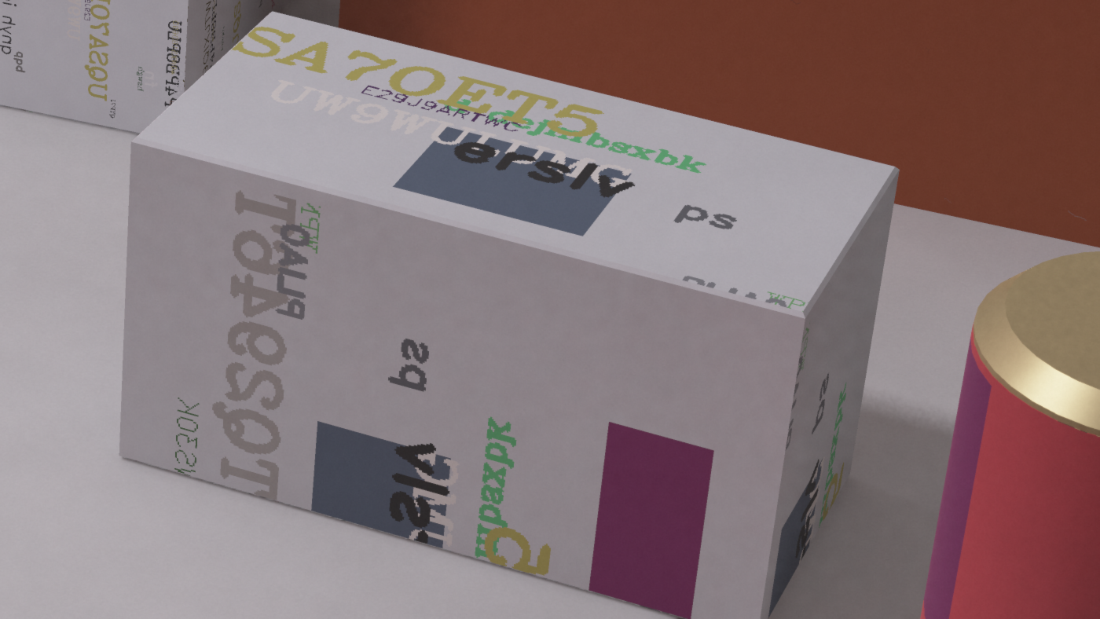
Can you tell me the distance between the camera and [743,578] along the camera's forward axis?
2.209ft

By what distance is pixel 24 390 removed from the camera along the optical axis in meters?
0.732

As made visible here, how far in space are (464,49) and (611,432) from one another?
0.665 ft

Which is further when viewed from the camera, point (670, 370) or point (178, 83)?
point (178, 83)

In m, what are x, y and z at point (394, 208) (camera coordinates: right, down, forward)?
(-0.029, -0.019, 0.663)

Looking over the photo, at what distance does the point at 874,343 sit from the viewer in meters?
0.780

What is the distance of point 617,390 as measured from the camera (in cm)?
66.4

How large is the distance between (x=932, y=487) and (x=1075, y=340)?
0.214 m

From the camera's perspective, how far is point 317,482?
0.698 m

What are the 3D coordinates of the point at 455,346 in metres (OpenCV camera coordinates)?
(-0.018, 0.007, 0.672)

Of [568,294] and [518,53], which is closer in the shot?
[568,294]

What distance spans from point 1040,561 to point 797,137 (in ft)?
1.065

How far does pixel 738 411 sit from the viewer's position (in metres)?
0.657

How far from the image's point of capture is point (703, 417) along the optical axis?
25.98 inches

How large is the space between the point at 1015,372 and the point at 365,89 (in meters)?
0.220

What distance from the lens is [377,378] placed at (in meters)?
0.682

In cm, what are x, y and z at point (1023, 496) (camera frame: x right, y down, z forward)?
(6.9, 2.7, 51.9)

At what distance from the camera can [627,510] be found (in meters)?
0.675

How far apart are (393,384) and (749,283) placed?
0.076m

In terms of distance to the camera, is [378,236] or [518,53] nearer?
[378,236]

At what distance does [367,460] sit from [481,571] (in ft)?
0.101
